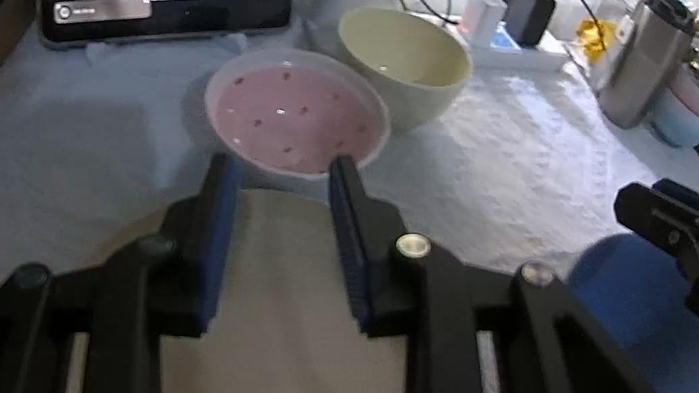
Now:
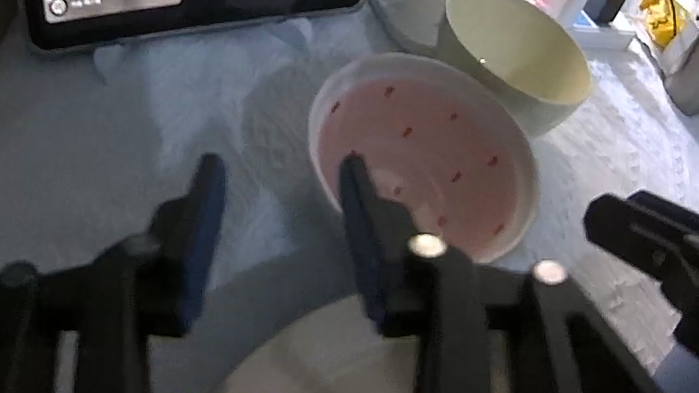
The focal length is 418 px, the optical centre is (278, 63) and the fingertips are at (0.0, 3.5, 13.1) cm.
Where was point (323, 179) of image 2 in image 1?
[222, 135]
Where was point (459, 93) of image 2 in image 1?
[340, 80]
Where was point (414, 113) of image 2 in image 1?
[307, 95]
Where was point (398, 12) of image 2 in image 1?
[320, 33]
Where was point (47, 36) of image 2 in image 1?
[55, 33]
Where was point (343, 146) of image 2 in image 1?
[248, 113]
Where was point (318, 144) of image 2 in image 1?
[218, 107]
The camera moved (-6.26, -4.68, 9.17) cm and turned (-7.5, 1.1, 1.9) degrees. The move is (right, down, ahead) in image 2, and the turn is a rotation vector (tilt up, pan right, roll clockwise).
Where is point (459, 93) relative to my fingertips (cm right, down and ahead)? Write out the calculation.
In image 1: (340, 80)
Lens distortion: too large to triangulate
Depth by eye ≈ 21.8 cm
Right of the camera ≈ 10.2 cm
Down from the camera ≈ 1.7 cm
Offset = (right, down, depth) − fingertips = (10.2, 1.7, 21.8) − (0.0, 3.5, 13.1) = (10.2, -1.8, 8.7) cm
If I closed now, would that point be between the fingertips? no
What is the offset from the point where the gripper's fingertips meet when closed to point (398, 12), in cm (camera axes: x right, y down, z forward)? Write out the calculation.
In image 1: (320, 33)
Lens distortion: small
Without the rotation = (320, 33) rotated by (7.5, -1.1, -1.9) degrees = (311, -24)
Shift in x = 311 − 398 = -87 px
Pixels from centre = 311 − 278 = 33 px
Depth = (focal length × move right − pixels from centre × move ahead) / shift = (418 × (-6.26) − 33 × 9.17) / (-87) = (-2616.68 − 302.61) / (-87) = -2919.29 / (-87) = 33.6 cm
Right of the camera ≈ 10.0 cm
Down from the camera ≈ -4.3 cm
Offset = (right, down, depth) − fingertips = (10.0, -4.3, 33.6) − (0.0, 3.5, 13.1) = (10.0, -7.8, 20.5) cm
If I closed now, would that point be between the fingertips? no
